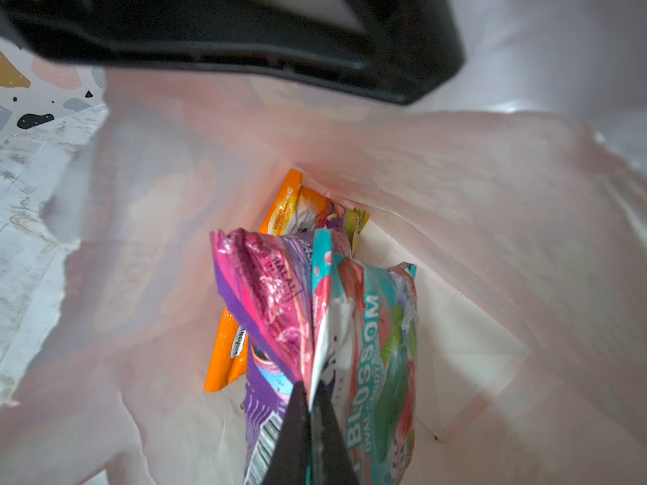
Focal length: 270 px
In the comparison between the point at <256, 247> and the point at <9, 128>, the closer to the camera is the point at <256, 247>.
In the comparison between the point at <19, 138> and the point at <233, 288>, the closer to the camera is the point at <233, 288>.
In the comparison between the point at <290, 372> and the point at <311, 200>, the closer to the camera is the point at <290, 372>.
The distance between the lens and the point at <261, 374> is 3.4 inches.
